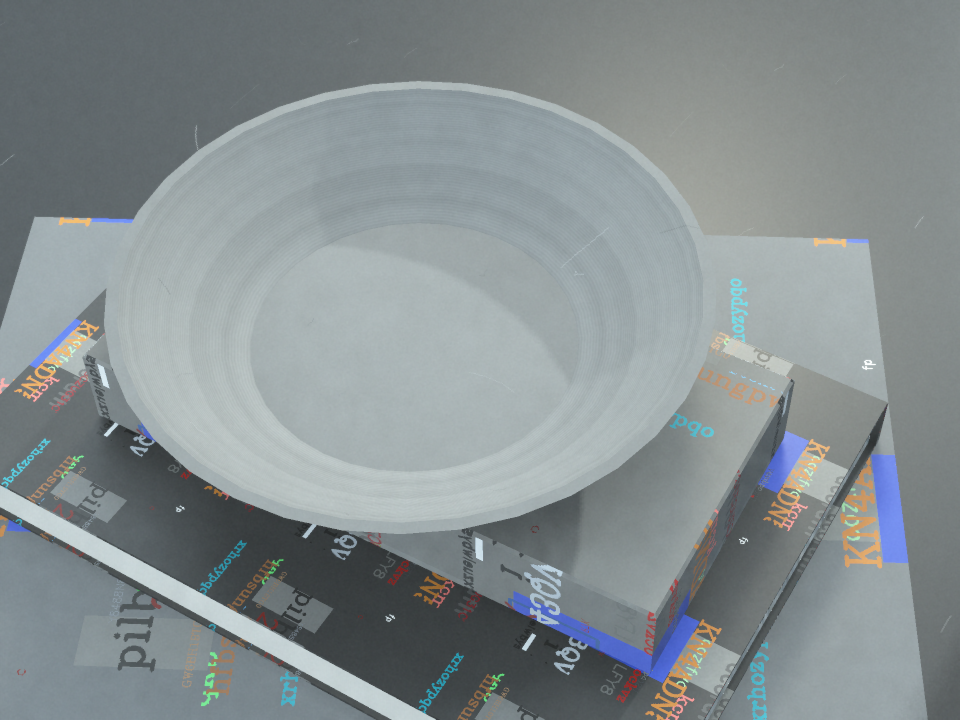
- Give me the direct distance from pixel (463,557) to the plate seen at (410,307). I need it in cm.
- 6.8 cm
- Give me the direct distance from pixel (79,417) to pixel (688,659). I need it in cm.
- 17.0 cm
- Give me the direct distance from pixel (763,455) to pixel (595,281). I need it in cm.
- 6.0 cm
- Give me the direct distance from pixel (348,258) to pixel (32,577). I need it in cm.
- 11.4 cm
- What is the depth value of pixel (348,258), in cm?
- 45.4 cm
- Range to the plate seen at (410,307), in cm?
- 44.3 cm
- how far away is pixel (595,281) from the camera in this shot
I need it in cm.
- 44.2 cm
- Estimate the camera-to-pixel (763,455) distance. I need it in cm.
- 43.2 cm
